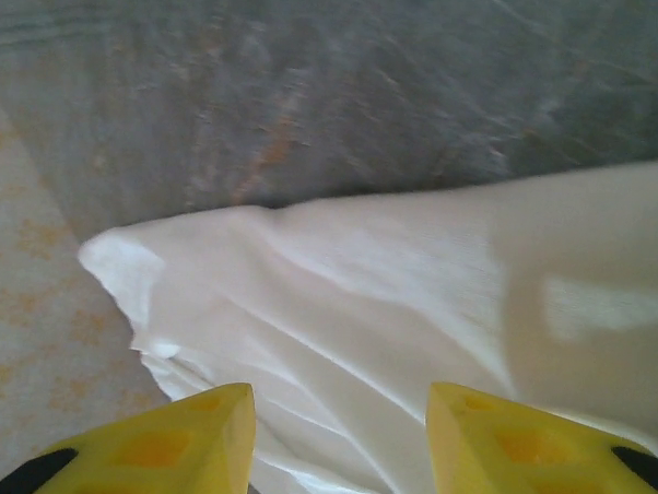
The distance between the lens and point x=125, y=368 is 657 mm.
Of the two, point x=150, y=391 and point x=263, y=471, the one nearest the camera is point x=263, y=471.
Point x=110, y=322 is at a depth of 647 mm.
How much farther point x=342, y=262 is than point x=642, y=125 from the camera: 56 mm.
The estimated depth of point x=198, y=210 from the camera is 201 mm.
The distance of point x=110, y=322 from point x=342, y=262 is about 635 mm.
